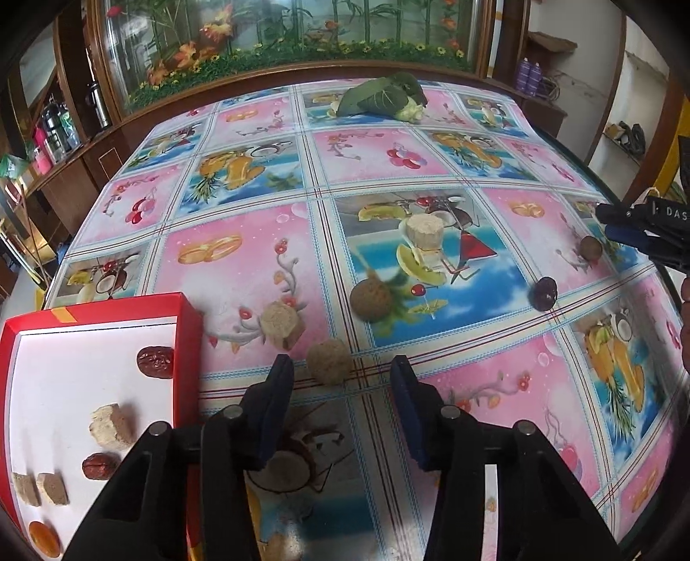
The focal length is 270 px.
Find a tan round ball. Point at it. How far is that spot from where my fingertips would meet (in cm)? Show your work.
Where the fingertips would meet: at (341, 361), depth ≈ 13.1 cm
Tan round ball: at (329, 360), depth ≈ 12.0 cm
Ahead = object depth − fingertip depth = 12.0 − 13.1 = -1.1 cm
Right of the fingertips ≈ -0.6 cm
Down from the fingertips ≈ -0.3 cm
Total distance = √(ahead² + right² + down²) = √((-1.1)² + (-0.6)² + (-0.3)²) = 1.3 cm
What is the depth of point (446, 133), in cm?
29.6
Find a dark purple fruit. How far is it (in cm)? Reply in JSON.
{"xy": [542, 294], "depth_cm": 13.9}
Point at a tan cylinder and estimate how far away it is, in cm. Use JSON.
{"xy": [425, 230], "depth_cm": 16.3}
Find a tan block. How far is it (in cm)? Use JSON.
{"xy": [283, 324], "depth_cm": 13.1}
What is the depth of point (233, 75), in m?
0.762
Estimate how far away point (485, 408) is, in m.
0.114
